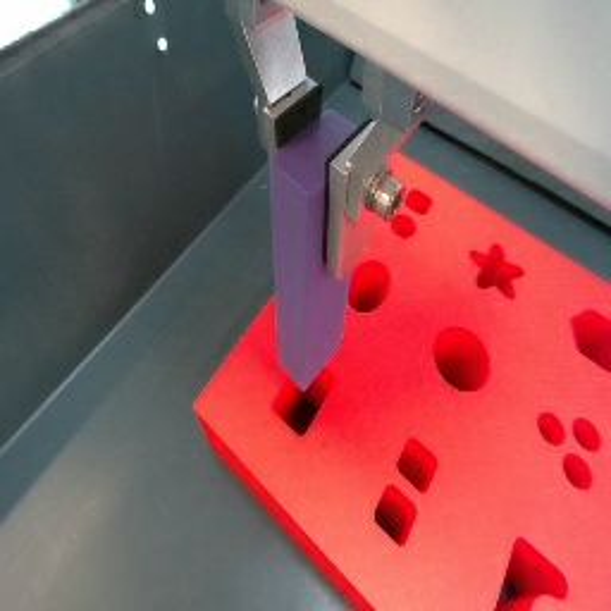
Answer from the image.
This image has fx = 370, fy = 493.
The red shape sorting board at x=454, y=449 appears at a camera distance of 20.9 centimeters.
